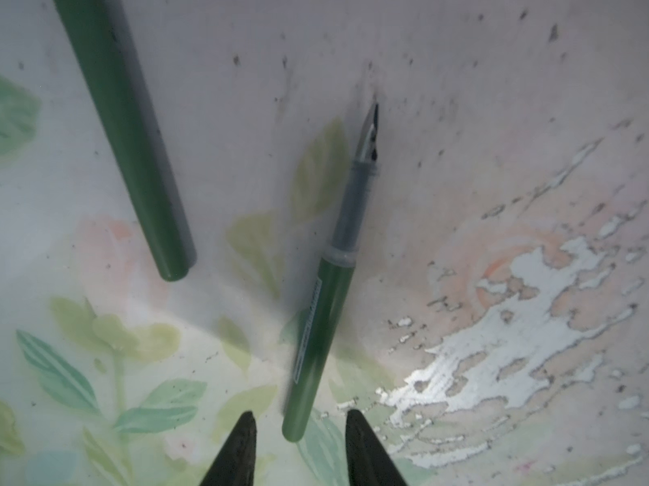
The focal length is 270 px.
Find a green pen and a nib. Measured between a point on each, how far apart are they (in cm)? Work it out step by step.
Green pen: pixel (318, 320), depth ≈ 9.8 cm
Nib: pixel (371, 130), depth ≈ 8.4 cm
Difference across the image ≈ 6.0 cm
Depth difference = 9.8 - 8.4 = 1.4 cm
Straight-line distance = sqrt(difference across the image^2 + depth difference^2) = sqrt(6.0^2 + 1.4^2) = 6.2 cm
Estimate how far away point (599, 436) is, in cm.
11.6
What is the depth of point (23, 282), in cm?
11.2
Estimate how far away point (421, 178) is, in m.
0.088
